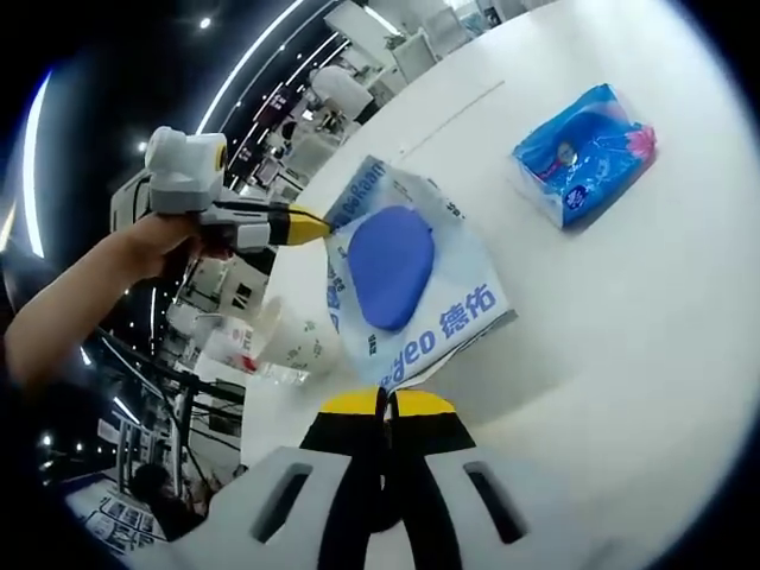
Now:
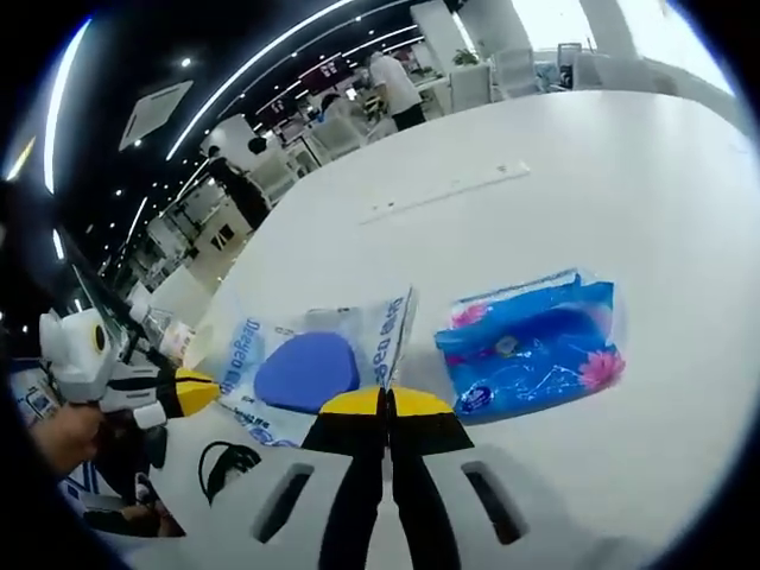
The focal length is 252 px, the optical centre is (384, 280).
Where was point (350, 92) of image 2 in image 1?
[306, 113]
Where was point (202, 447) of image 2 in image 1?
hidden
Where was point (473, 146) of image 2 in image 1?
[446, 89]
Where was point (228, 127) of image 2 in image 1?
hidden
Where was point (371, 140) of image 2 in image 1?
[345, 148]
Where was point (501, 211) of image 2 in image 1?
[499, 108]
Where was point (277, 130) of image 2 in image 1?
[251, 181]
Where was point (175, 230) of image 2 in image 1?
[194, 310]
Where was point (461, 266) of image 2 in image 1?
[493, 148]
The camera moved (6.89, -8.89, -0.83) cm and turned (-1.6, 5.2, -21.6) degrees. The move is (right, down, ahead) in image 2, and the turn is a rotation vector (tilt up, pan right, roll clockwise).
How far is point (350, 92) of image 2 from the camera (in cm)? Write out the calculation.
In image 1: (306, 113)
Lens distortion: too large to triangulate
Depth ≈ 233.5 cm
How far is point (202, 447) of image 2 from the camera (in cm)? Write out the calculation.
In image 1: hidden, so can't triangulate
Depth ≈ 22.5 cm
